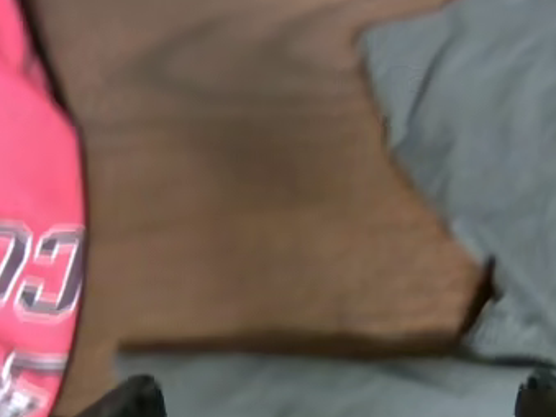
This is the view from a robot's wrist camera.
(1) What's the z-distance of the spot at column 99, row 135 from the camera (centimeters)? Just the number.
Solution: 34.9
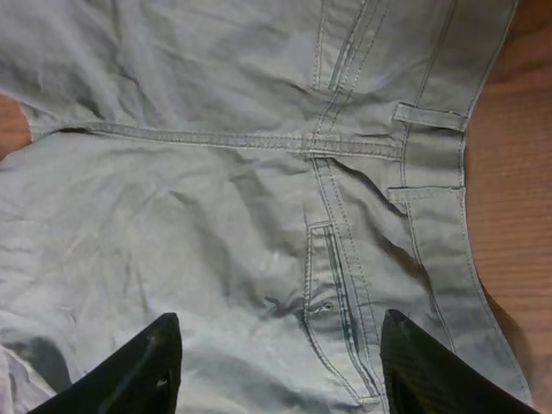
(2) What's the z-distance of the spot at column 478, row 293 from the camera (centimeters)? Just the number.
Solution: 25.6
